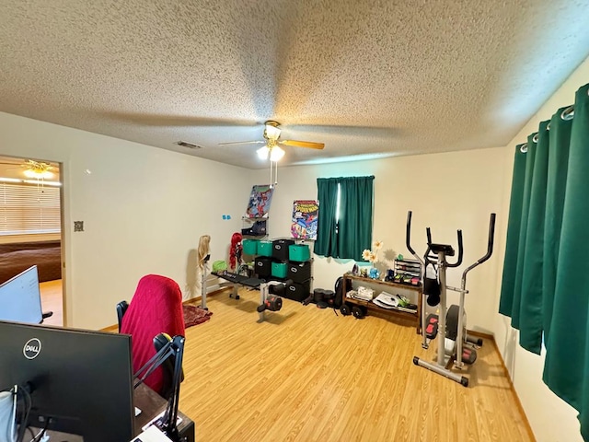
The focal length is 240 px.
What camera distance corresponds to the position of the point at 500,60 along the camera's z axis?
1305 millimetres

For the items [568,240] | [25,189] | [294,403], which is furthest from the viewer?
[25,189]

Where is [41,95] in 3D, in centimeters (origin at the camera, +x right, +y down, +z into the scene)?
(-198, -98, 188)

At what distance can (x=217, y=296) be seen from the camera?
4344 mm

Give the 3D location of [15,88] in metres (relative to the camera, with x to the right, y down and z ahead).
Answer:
(-2.07, -0.98, 1.78)

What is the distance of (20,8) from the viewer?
41.1 inches

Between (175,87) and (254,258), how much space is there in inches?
145

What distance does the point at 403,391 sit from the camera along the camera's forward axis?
2113 millimetres

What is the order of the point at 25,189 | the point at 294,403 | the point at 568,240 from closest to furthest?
the point at 568,240 < the point at 294,403 < the point at 25,189

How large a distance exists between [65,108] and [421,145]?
373 centimetres

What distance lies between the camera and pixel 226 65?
4.71ft

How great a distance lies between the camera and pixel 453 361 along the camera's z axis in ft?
8.24

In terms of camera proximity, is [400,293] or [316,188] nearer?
[400,293]

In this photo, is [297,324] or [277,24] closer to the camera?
[277,24]

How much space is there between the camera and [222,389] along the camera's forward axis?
2.11m

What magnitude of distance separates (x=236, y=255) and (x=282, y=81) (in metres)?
3.66

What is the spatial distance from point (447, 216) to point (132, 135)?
4245mm

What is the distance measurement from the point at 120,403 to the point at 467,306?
3.85 m

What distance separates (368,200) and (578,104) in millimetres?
2803

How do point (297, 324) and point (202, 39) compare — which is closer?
point (202, 39)

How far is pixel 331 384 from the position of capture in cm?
219

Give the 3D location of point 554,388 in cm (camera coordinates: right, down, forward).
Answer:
(117, 75, 108)

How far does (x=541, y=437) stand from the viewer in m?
1.55
